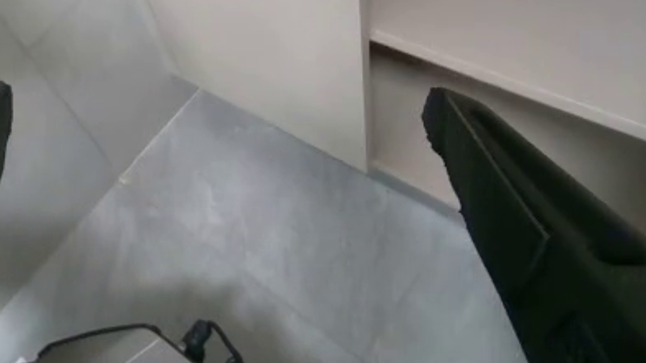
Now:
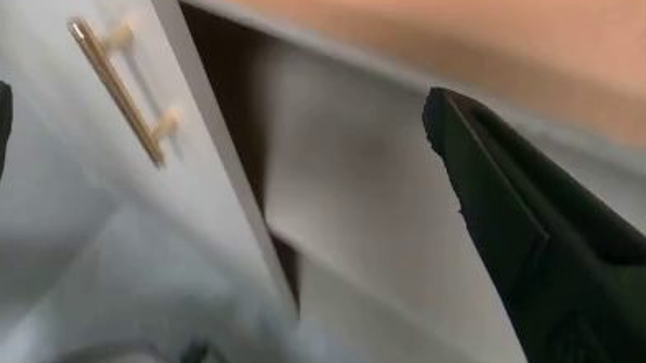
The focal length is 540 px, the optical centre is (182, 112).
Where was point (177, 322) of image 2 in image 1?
[240, 204]
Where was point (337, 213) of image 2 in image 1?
[425, 33]
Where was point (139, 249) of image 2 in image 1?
[198, 148]
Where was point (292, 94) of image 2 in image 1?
out of view
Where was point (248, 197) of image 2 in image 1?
[358, 7]
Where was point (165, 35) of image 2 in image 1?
out of view
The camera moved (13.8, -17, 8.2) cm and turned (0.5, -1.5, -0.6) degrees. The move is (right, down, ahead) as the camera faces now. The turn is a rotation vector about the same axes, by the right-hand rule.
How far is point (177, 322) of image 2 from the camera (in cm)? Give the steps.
In image 1: (240, 204)
Lens distortion: small
With the camera's turn undone = (240, 204) rotated by (-0.5, 1.5, 0.6) degrees = (253, 210)
Disparity in y = 210 - 322 = -112 px
Pixels from centre = 210 - 112 = 98 px
Depth = (focal length * move down - pixels from centre * move ahead) / disparity = (540 * (-17) - 98 * 8.2) / (-112) = (-9180 - 803.6) / (-112) = -9983.6 / (-112) = 89.1 cm
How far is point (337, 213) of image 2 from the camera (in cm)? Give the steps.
In image 1: (425, 33)
Lens distortion: small
With the camera's turn undone = (425, 33) rotated by (-0.5, 1.5, 0.6) degrees = (443, 40)
Disparity in y = 40 - 213 = -173 px
Pixels from centre = 40 - 112 = -72 px
Depth = (focal length * move down - pixels from centre * move ahead) / disparity = (540 * (-17) - (-72) * 8.2) / (-173) = (-9180 - (-590.4)) / (-173) = -8589.6 / (-173) = 49.7 cm
